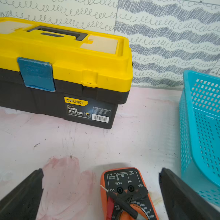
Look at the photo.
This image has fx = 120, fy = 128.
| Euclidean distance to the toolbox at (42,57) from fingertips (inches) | 8.4 |
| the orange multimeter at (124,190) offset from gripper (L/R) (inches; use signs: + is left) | -1.4 |
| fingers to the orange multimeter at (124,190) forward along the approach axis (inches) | 2.4 |
